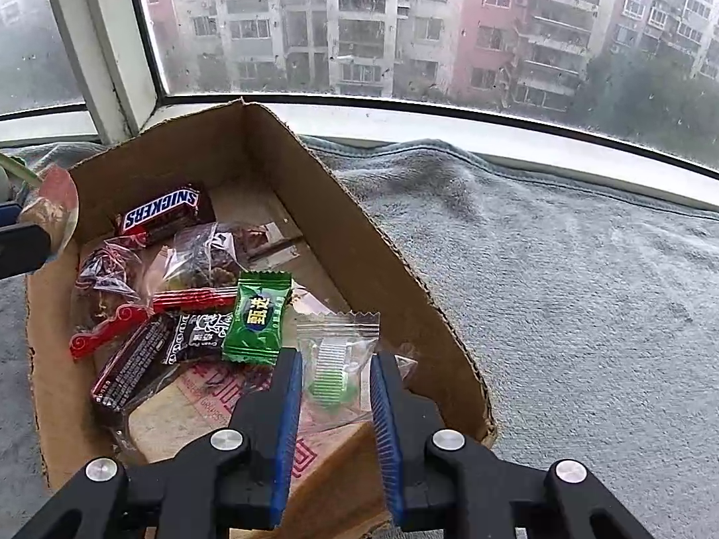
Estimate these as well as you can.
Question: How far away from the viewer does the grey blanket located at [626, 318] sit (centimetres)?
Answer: 22.0 centimetres

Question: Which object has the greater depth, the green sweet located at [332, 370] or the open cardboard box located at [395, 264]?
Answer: the open cardboard box

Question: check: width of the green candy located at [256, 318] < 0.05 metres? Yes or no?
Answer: yes

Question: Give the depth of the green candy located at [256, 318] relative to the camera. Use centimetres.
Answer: 17.2 centimetres

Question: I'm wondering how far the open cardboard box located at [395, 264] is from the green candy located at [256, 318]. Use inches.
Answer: 2.5 inches

